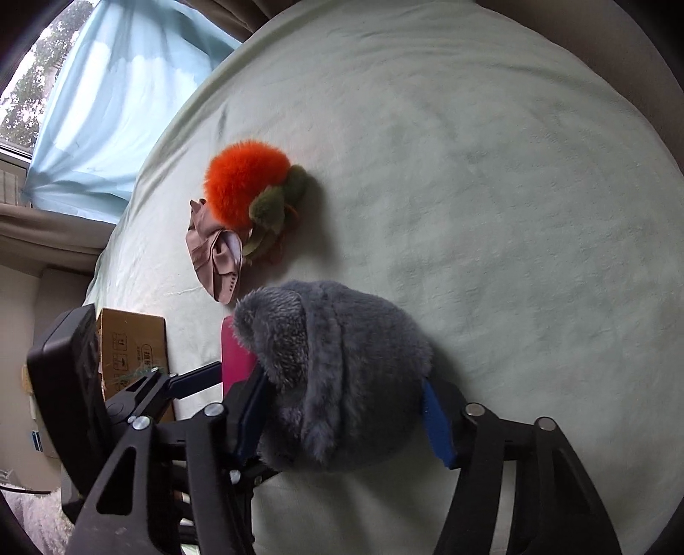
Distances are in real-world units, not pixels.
Measure the straight-line distance from the spot at [415, 282] to the spot at [532, 322].
It's about 6.1 cm.

What distance separates the spot at [122, 258] from the camera?
54.4 cm or so.

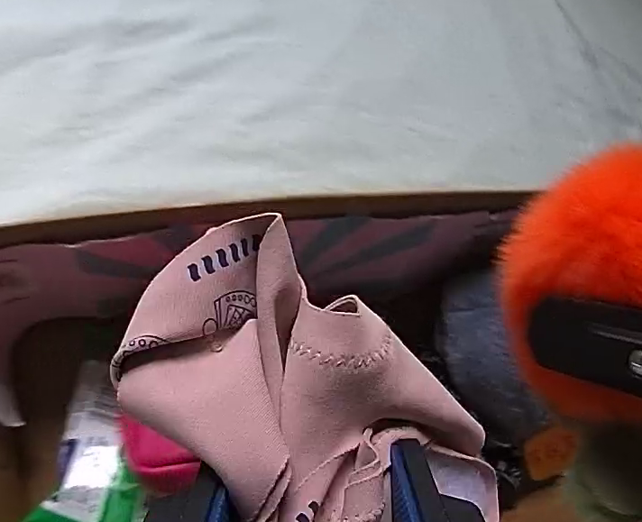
Measure the straight-line distance from the spot at [288, 331] to the spot at [604, 196].
It's about 7.5 cm.

What distance separates the spot at [163, 323] from the camera?
9.7 cm or so.

